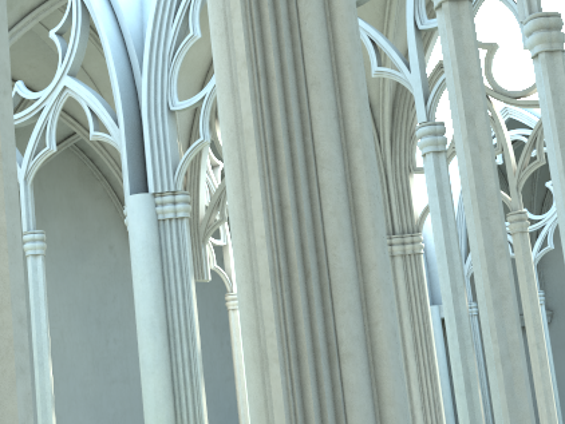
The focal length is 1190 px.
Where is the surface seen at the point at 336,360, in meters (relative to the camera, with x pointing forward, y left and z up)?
(4.36, -0.20, -0.54)

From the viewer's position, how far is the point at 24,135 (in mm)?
19713

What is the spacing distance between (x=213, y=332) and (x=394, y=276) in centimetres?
1050

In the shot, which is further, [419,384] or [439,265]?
[419,384]

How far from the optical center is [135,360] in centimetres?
2254

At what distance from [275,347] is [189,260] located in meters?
6.68

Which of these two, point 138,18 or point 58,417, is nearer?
point 138,18

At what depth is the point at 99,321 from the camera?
21.9 m

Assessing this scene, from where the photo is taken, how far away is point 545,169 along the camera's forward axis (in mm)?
26751

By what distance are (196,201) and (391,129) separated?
3.31 metres

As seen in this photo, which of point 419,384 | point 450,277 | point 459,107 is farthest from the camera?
point 419,384

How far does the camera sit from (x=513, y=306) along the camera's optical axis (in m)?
5.93

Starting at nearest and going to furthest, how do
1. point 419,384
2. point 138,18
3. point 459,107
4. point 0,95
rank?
1. point 0,95
2. point 459,107
3. point 138,18
4. point 419,384

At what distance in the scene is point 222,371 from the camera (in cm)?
2469

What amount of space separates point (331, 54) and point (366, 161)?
0.46 m

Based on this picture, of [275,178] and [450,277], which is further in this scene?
[450,277]

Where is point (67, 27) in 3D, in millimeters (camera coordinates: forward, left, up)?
(12162, 2216, 1905)

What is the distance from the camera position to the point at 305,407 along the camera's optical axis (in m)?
4.30

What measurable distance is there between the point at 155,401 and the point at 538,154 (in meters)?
5.90

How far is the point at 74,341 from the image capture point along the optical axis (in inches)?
838

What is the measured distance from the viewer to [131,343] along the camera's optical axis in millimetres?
22540

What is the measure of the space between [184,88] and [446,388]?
9.40 metres

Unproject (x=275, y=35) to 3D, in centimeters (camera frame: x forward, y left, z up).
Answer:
(458, 3, 68)
